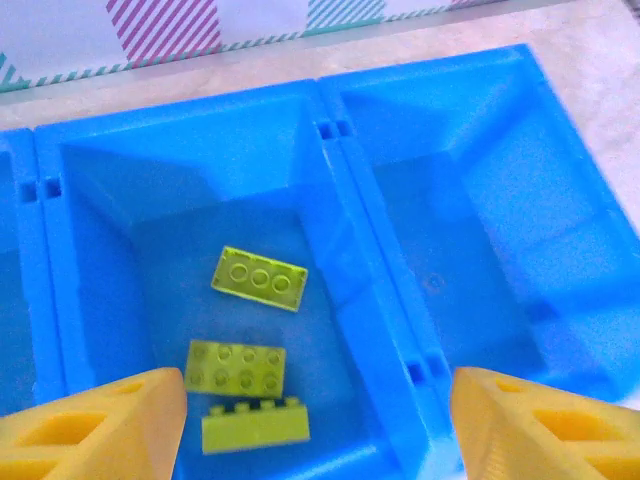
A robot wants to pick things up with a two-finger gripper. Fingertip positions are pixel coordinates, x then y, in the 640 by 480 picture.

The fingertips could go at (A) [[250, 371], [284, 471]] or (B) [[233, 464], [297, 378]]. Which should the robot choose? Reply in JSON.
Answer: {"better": "A", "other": "blocked"}

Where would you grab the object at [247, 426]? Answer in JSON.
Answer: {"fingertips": [[230, 379], [271, 465]]}

